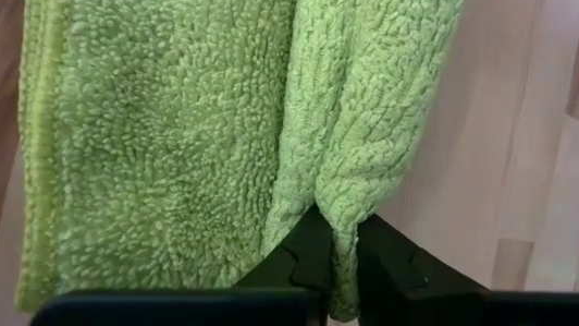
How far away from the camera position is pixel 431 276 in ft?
0.204

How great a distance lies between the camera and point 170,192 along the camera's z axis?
105 mm

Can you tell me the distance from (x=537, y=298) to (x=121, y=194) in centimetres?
9.8

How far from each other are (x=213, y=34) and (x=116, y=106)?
0.107ft

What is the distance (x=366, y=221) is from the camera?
0.286 feet

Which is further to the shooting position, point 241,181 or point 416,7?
point 241,181

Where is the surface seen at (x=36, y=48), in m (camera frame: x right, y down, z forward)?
(-0.062, -0.028, 0.089)

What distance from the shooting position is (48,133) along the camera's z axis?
0.090 metres

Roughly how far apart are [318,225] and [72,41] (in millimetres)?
76

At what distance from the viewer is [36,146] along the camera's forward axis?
0.090 metres

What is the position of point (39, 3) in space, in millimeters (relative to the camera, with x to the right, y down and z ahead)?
(-60, -38, 88)

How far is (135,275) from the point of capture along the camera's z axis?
102 millimetres

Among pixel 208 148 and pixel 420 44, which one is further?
pixel 208 148

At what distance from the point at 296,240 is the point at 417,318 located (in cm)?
3.1

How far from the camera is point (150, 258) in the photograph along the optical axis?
103 mm

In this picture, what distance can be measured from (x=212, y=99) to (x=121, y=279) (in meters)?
0.056

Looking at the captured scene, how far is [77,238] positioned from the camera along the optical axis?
9.5cm

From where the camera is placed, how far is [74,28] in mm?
89

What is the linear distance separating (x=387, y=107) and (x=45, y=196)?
0.089 metres

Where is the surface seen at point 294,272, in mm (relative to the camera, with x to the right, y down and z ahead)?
(1, 20, 64)
